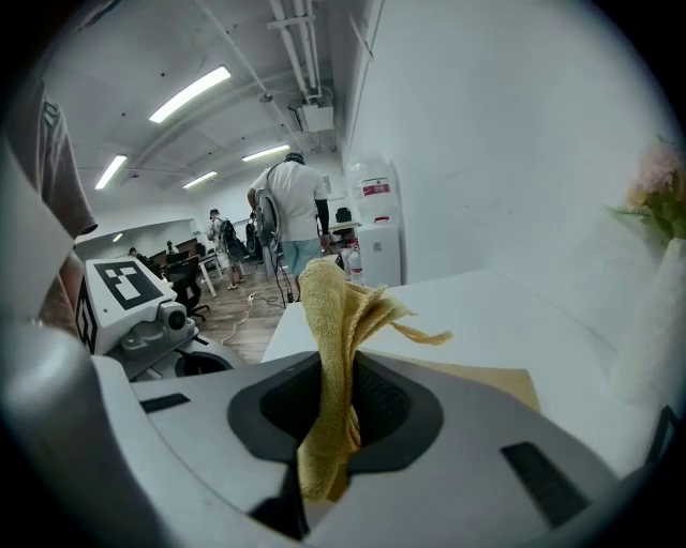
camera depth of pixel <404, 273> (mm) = 1168
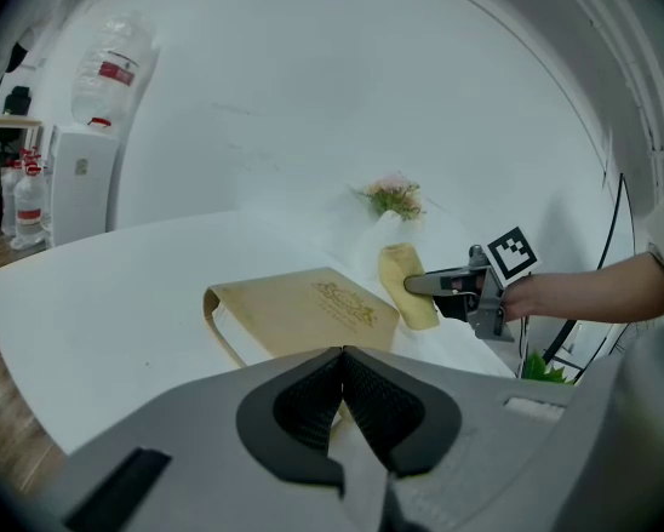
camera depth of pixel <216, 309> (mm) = 158
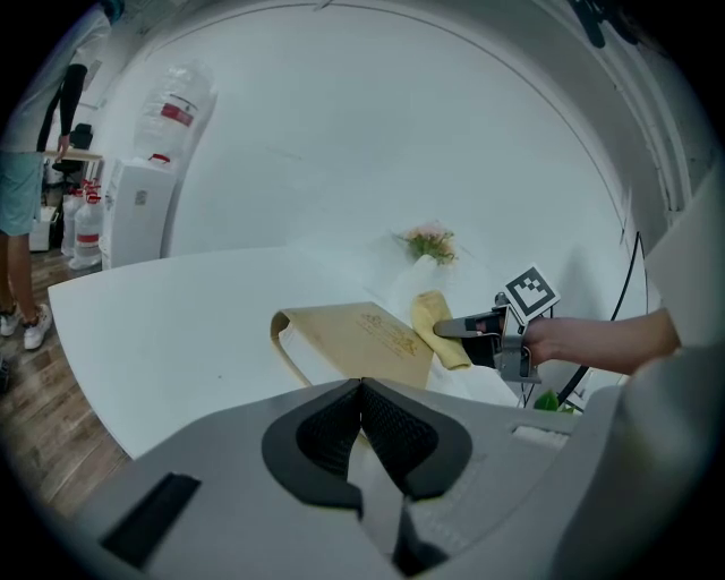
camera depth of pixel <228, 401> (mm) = 100
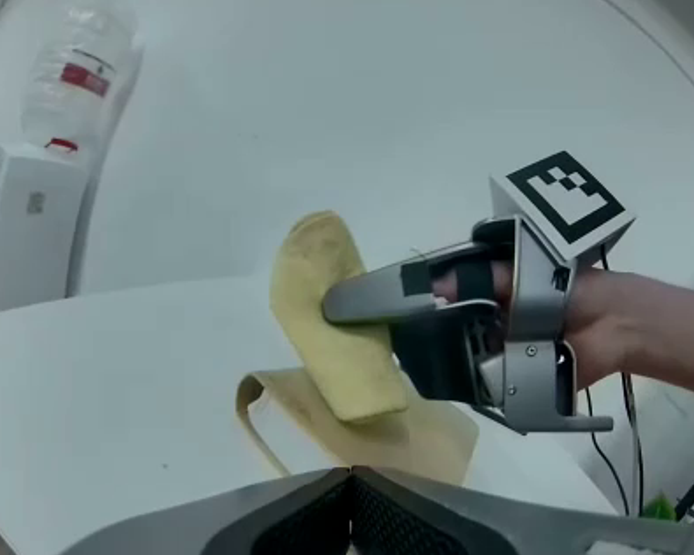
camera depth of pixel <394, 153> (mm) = 594
